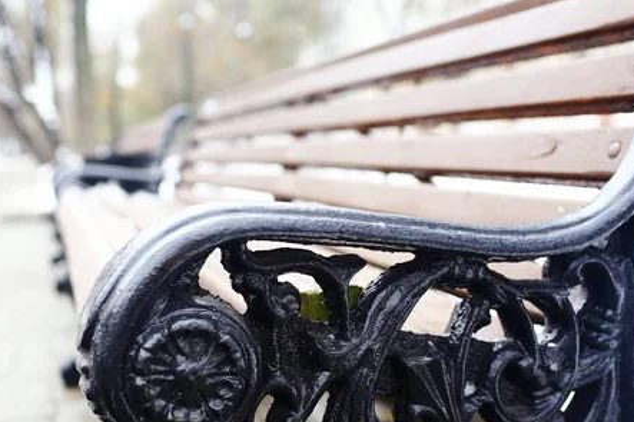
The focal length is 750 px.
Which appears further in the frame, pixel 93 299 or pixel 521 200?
pixel 521 200

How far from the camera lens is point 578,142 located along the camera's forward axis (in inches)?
53.0

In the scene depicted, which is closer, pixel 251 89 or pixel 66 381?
pixel 66 381

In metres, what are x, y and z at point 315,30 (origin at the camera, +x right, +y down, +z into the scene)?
(-0.07, -7.61, 31.83)

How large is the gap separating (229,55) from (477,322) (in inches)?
1274

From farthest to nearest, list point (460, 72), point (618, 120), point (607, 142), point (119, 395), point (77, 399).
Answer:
point (618, 120) > point (77, 399) > point (460, 72) > point (607, 142) > point (119, 395)

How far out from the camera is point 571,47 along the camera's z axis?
147 centimetres

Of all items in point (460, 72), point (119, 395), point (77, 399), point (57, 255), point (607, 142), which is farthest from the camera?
point (57, 255)

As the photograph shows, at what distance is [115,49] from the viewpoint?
1303 inches

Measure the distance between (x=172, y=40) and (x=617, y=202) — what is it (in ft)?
115

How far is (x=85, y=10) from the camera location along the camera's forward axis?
1042 centimetres

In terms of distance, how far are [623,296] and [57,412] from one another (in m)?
1.99

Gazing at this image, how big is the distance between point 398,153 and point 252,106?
5.47ft

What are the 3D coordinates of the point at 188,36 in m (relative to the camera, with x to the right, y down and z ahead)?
(-5.44, -7.36, 31.53)

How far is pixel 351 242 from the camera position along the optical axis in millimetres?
940

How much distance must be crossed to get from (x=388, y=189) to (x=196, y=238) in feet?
3.58

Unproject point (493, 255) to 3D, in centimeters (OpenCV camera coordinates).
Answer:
(24, 6, 104)

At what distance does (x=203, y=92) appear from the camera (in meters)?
34.7

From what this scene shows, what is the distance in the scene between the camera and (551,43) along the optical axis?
58.7 inches

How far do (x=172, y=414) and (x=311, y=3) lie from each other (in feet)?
112

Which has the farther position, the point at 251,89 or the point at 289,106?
the point at 251,89

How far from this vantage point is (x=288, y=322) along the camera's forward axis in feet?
3.15

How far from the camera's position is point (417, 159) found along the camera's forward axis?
1.84 m
